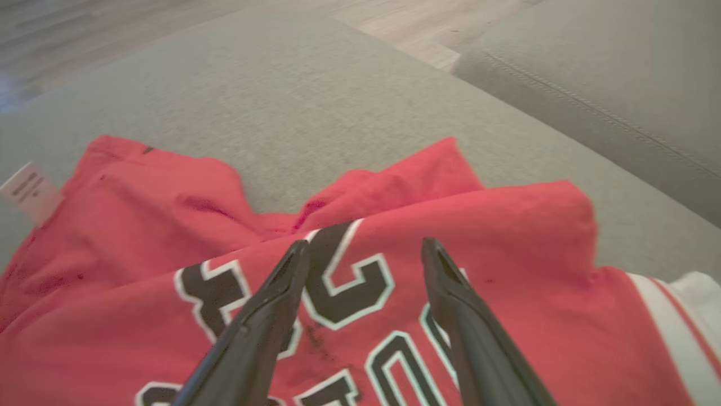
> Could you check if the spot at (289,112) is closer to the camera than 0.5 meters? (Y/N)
Y.
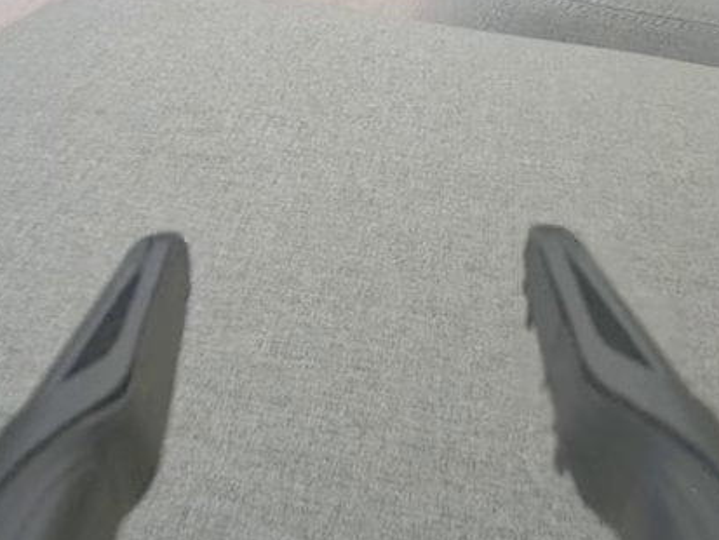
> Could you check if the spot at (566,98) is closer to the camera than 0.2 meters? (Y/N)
N.
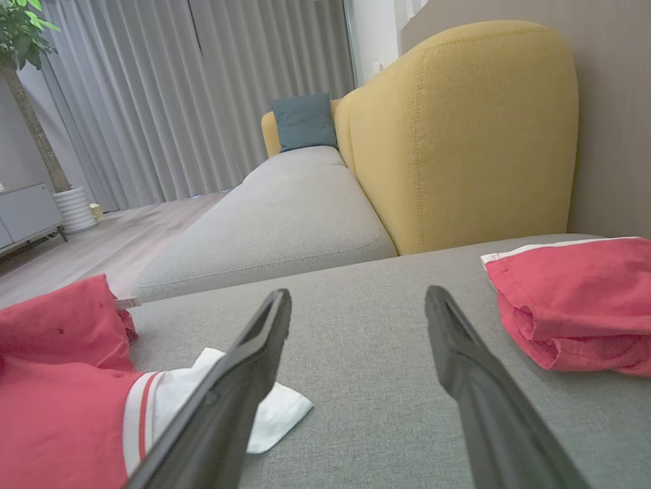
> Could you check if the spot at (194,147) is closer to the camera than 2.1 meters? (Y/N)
N.
